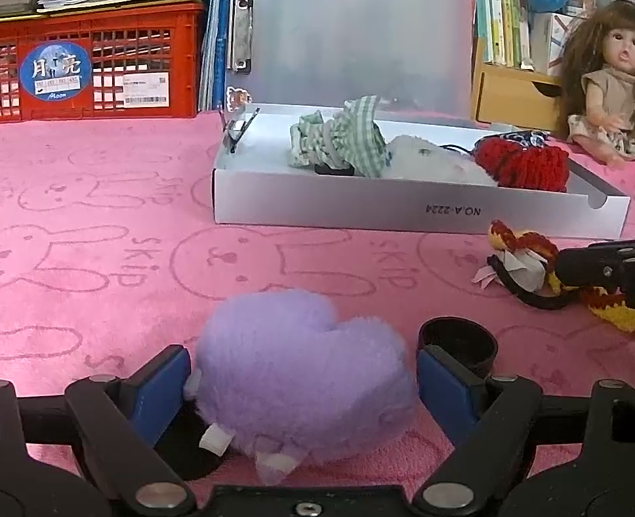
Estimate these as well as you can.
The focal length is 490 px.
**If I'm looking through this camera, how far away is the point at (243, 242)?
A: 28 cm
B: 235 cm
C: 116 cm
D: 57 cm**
A

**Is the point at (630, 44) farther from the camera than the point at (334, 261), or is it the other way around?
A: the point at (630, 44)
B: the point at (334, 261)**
A

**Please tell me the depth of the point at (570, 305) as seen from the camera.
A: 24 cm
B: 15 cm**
A

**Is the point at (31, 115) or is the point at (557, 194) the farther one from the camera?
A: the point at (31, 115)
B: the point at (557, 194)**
A

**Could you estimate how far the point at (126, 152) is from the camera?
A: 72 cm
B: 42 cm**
B

